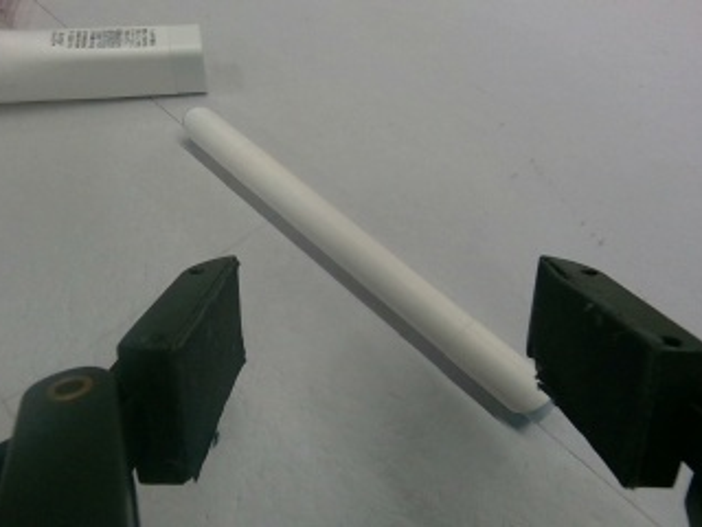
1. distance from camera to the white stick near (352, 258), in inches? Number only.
5.6
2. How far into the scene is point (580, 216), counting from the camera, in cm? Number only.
17.0
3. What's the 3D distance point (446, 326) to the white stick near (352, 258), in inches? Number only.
1.3
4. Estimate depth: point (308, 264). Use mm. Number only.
147
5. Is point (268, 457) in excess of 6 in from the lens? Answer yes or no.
no
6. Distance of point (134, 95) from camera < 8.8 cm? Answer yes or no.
no
